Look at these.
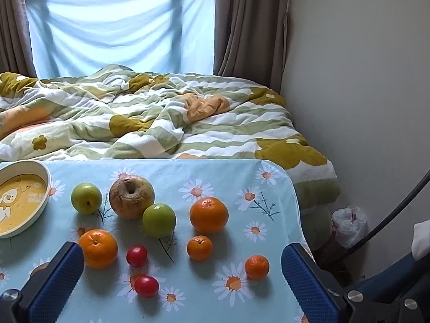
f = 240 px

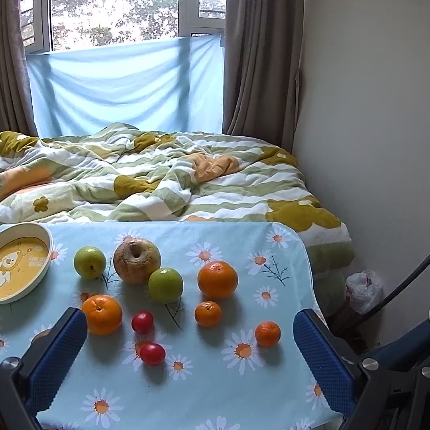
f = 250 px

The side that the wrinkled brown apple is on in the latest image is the left.
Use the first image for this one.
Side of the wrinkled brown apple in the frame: left.
